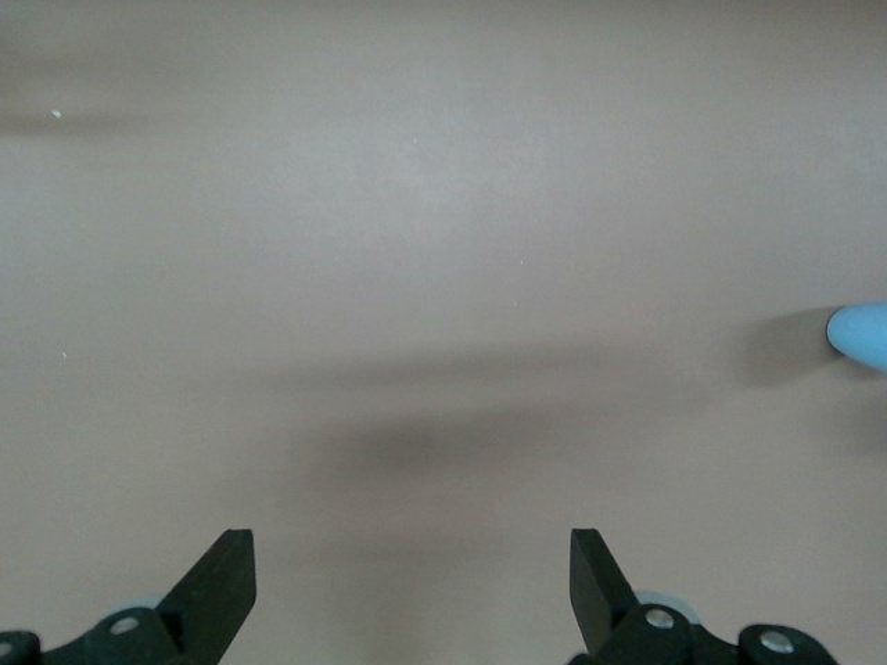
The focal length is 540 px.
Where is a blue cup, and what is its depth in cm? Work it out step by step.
Location: (861, 333)
Edge pixels: (856, 305), (856, 362)
Apparent span = 362 - 305 = 57 px
True span ≈ 6.1 cm
Distance = focal length · true span / apparent span = 540 · 6.1 / 57 = 57.8 cm
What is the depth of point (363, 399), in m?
0.59
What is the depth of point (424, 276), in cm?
57.5
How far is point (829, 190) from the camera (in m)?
0.58
